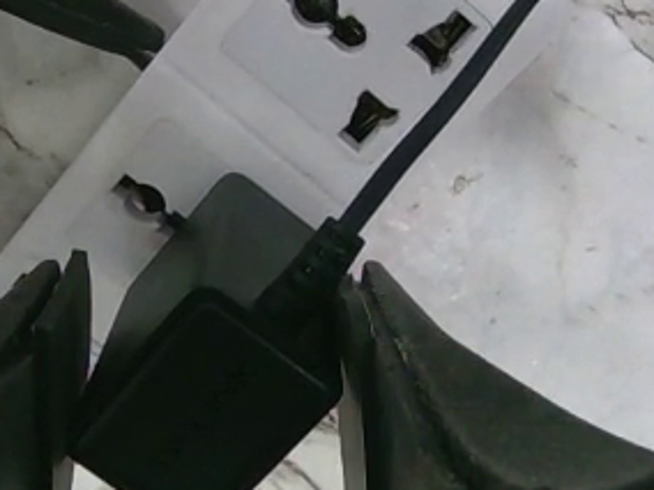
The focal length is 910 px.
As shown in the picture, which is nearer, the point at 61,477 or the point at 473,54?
the point at 61,477

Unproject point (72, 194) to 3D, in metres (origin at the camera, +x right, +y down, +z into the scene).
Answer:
(-0.047, -0.009, 0.164)

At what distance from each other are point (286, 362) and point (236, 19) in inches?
2.36

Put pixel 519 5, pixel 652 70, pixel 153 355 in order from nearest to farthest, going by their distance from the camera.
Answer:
pixel 153 355 → pixel 519 5 → pixel 652 70

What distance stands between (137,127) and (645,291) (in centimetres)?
11.4

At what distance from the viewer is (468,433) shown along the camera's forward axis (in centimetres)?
8.0

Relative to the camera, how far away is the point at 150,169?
0.529ft

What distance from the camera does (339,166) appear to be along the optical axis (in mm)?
160

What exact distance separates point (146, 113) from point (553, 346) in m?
0.107

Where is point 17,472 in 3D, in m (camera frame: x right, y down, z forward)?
(-0.035, 0.025, 0.101)

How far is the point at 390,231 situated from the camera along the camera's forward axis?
19.9cm

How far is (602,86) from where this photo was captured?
0.595ft

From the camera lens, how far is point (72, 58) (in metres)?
0.189

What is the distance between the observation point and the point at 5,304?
0.117m

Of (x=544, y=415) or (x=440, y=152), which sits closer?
(x=544, y=415)

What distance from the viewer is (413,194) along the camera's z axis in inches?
7.67

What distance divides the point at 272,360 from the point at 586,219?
9.7 cm

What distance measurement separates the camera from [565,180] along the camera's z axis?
0.190 m

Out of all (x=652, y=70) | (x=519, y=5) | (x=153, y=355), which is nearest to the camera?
(x=153, y=355)

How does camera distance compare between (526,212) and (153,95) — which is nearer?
(153,95)

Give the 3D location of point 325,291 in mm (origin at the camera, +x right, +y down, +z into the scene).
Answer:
(0, 6, 125)

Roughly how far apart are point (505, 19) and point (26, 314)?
0.085 meters

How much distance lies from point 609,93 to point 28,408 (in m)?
0.128
